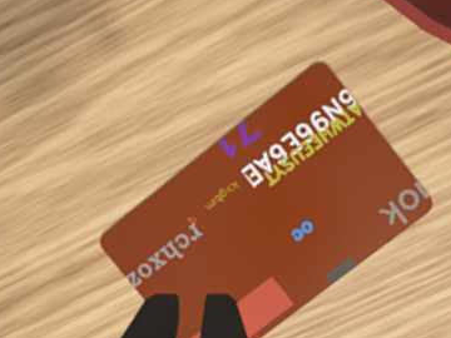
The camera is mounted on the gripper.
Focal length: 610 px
Which way should you move, and how far in each direction, so you point directly at the spot at (320, 5) (cm)? Answer in JSON. Positive means right and up. -> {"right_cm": 2.6, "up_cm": 1.9}
How far past the fingertips, in the pointing direction, is the card near (271, 210) (cm)? Answer in JSON. -> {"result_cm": 8.3}
Give the along-axis distance from the fingertip plane to the spot at (320, 5). Answer in cm. Answer in JSON. -> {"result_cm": 10.6}
What's the sideways correction so the jaws line up with the card near (271, 210) (cm)? Answer in JSON. Use signs: + is right. -> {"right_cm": 1.3}
